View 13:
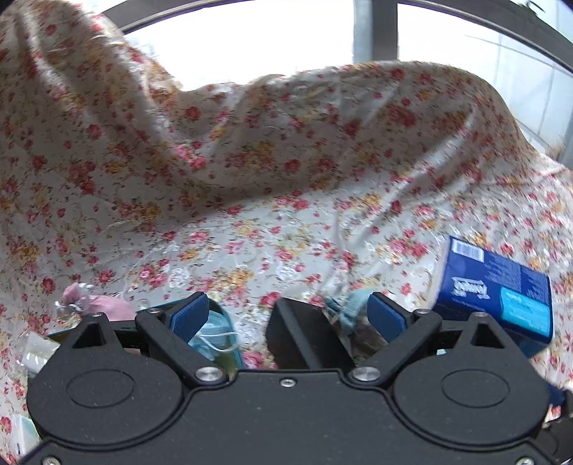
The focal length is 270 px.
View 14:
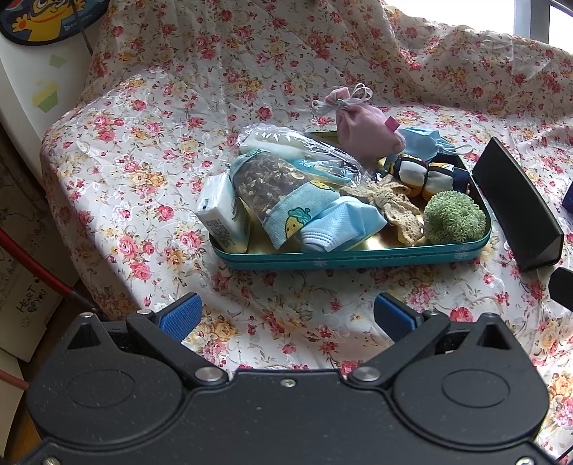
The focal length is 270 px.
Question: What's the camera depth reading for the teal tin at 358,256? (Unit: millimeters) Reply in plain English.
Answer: About 222 mm from the camera.

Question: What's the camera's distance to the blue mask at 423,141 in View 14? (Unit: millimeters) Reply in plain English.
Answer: About 278 mm from the camera.

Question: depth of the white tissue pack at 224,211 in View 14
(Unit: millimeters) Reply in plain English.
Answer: 240 mm or so.

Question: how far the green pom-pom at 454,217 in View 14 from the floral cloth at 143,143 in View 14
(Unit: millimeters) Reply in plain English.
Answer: About 410 mm.

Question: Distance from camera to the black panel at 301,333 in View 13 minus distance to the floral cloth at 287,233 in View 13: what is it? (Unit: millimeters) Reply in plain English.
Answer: Something like -164 mm.

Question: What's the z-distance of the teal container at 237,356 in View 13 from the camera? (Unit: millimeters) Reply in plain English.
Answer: 212 mm from the camera.

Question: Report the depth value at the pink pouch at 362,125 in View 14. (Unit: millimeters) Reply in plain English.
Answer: I'd say 277 mm.

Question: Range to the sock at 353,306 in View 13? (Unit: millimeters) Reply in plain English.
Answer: 225 mm, roughly.

